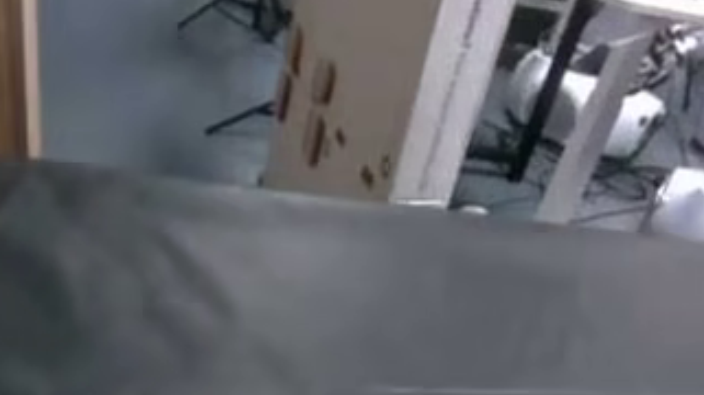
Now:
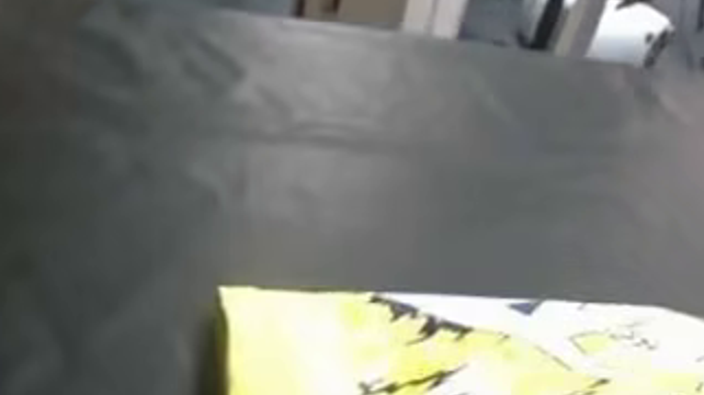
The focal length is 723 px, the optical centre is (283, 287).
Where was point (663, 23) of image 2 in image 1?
[657, 106]
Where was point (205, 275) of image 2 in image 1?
out of view
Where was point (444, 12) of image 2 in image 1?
[455, 118]
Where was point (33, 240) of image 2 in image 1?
out of view
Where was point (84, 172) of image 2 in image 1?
out of view
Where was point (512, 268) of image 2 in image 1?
out of view
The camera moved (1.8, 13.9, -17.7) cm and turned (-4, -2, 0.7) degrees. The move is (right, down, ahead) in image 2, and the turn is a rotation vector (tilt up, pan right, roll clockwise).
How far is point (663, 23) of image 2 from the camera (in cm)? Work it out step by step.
In image 1: (657, 106)
Lens distortion: small
Corrected for the turn = (657, 106) rotated by (4, 2, -0.7) degrees = (695, 42)
Shift in x = 695 - 663 = 32 px
Pixels from centre = 695 - 283 = 412 px
Depth = (focal length * move right - pixels from centre * move ahead) / shift = (723 * 1.8 - 412 * (-17.7)) / 32 = (1301.4 - (-7292.4)) / 32 = 8593.8 / 32 = 268.6 cm
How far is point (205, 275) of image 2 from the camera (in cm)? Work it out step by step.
In image 1: out of view, so can't triangulate
Estimated depth: about 33.7 cm
